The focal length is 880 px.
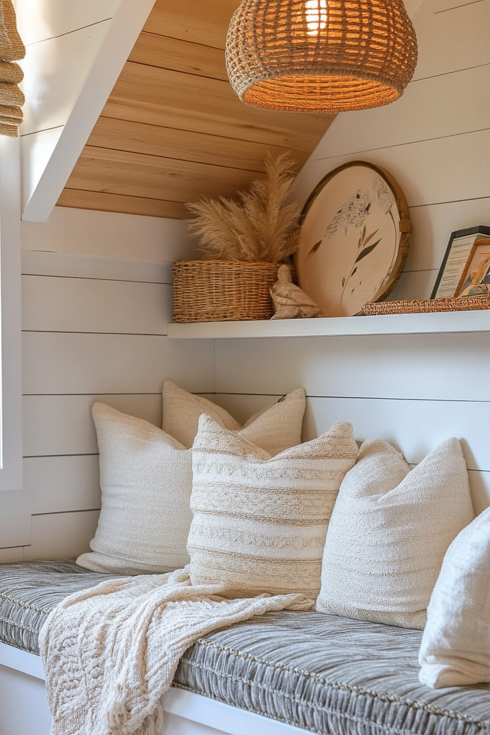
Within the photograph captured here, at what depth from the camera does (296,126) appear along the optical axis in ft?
8.78

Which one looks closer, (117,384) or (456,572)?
(456,572)

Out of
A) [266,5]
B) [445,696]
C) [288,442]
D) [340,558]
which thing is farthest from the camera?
[288,442]

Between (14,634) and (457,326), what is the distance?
4.23 feet

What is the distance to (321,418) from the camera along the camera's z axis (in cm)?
260

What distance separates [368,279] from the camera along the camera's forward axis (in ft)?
8.13

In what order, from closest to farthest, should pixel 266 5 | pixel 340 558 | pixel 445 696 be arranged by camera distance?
pixel 445 696
pixel 266 5
pixel 340 558

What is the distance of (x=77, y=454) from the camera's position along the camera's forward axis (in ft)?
8.70

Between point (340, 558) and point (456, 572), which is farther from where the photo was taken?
point (340, 558)

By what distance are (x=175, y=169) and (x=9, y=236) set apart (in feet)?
1.81

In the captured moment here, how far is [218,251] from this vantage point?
9.36 ft

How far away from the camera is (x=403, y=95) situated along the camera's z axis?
8.12 feet

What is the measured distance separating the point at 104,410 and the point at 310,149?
40.5 inches

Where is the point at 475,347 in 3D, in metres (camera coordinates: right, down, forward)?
(0.57, -0.05, 2.20)

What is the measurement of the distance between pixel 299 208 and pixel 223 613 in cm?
133

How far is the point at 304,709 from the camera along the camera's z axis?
61.2 inches

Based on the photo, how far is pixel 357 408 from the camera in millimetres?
2489

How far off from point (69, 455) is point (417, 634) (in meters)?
1.21

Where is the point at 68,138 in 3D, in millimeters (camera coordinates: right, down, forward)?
(-469, -609, 2354)

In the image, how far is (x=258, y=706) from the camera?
1.64 meters

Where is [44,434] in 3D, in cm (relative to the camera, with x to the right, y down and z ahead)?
(-59, 20, 257)

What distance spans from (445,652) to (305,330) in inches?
44.3
